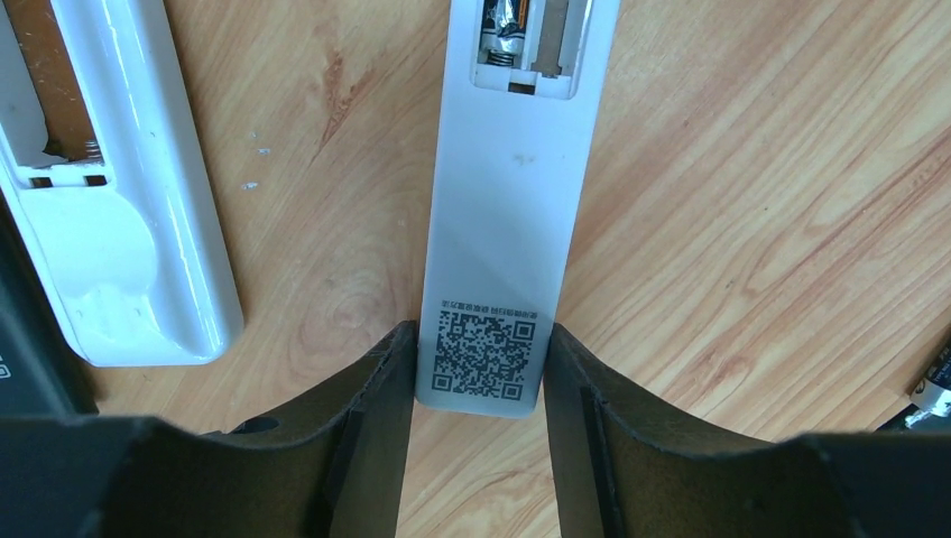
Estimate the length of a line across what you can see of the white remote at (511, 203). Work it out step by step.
Actual size ~ 3.5 cm
Opposite edges: (432, 196), (578, 210)
Size in the image = sqrt((578 - 432)**2 + (210 - 196)**2) = 147 px
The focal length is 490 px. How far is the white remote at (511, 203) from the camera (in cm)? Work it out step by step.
Depth = focal length * actual size / size in the image = 490 * 3.5 / 147 = 11.7 cm
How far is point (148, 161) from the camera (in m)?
0.116
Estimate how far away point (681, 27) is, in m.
0.120
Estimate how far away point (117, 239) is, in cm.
12.0
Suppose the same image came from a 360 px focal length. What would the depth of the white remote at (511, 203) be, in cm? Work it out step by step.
Depth = focal length * actual size / size in the image = 360 * 3.5 / 147 = 8.6 cm
